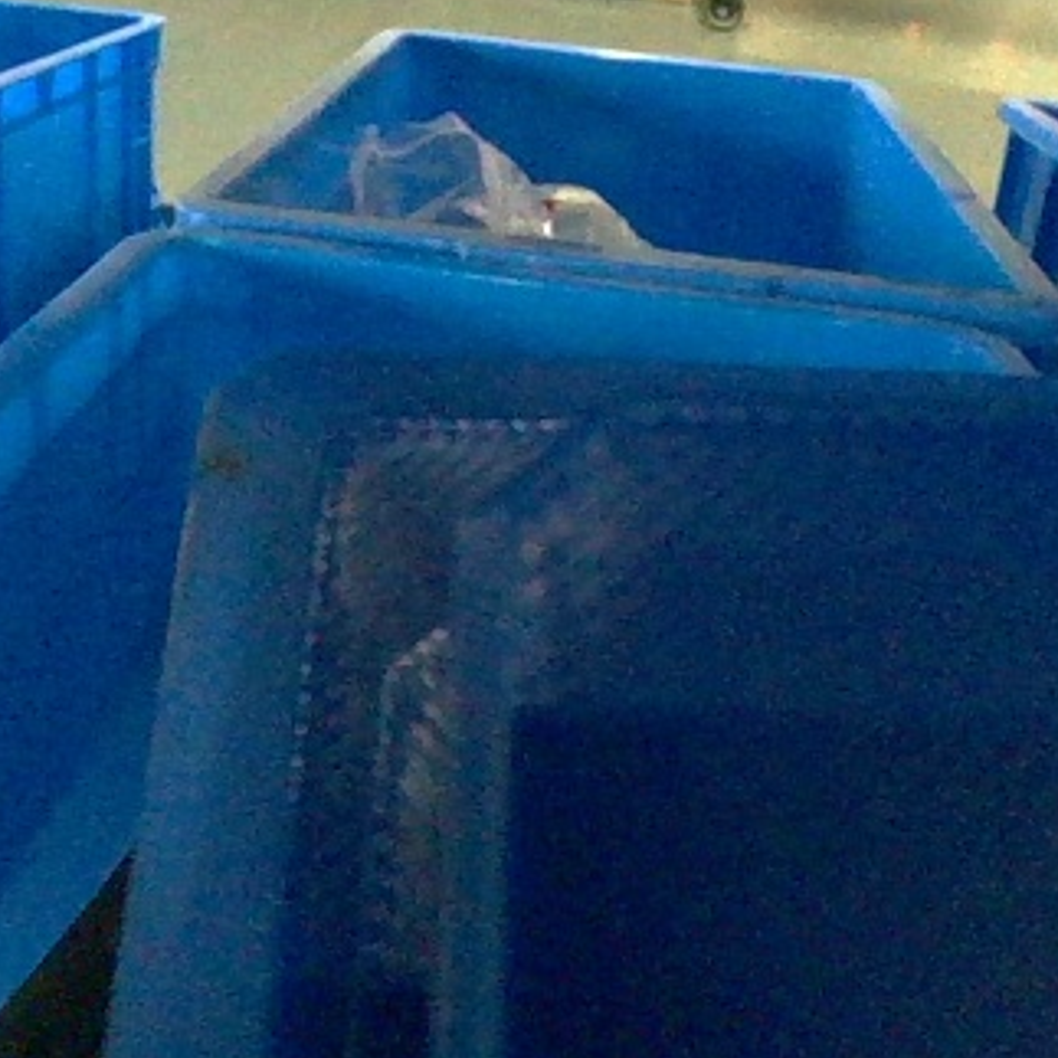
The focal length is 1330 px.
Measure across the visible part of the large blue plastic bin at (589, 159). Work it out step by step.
True size: about 34.8 cm
Opposite edges: (290, 112), (998, 224)
Size in the image = sqrt((998 - 290)^2 + (224 - 112)^2) = 717 px
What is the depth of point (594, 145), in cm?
93.8
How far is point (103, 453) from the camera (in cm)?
43.9
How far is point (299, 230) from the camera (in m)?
0.503
